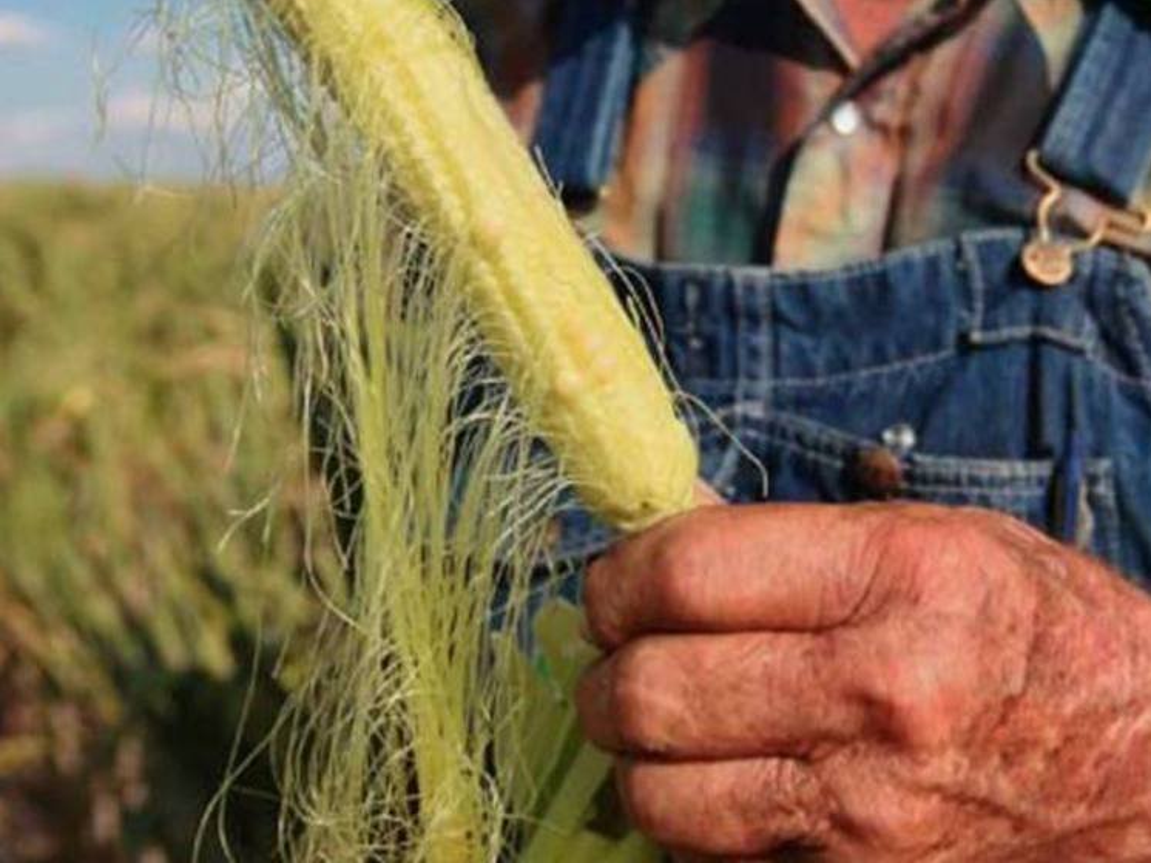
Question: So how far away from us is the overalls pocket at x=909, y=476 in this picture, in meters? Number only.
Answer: 1.500

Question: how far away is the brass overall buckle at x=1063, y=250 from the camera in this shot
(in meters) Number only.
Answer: 1.504

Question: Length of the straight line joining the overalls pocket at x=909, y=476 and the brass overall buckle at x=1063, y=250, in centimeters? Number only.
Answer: 10.3

